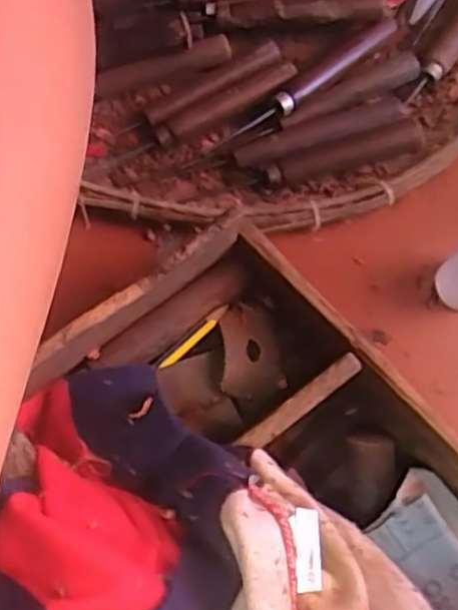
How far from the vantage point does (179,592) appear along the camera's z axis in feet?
0.912

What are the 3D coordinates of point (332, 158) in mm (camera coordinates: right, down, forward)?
(69, -98, 474)

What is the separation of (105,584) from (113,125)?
309 mm

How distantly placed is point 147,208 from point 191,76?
0.107 metres

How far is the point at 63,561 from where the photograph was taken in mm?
272

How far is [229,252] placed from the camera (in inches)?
16.28

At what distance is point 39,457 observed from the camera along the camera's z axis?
30.9 centimetres

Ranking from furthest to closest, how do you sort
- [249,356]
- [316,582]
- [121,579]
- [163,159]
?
[163,159] > [249,356] > [316,582] > [121,579]

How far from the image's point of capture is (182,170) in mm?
478

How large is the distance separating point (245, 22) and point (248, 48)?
2.2cm

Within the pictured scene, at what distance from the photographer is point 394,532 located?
34.8 cm

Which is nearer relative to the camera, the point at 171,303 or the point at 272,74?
the point at 171,303

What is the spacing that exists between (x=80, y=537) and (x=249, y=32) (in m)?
0.359

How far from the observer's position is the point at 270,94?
18.82 inches

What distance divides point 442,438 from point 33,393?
0.681 feet

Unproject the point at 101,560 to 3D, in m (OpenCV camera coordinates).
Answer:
(-0.048, 0.095, 0.273)

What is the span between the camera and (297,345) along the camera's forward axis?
0.418 meters

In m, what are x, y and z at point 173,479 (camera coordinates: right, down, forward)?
(-0.025, 0.079, 0.331)

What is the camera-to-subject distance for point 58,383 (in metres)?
0.379

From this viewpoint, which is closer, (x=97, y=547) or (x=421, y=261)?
(x=97, y=547)

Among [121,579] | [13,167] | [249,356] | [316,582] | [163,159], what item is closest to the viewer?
[13,167]

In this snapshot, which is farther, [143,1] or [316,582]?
[143,1]

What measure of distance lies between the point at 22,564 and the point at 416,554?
0.595 feet
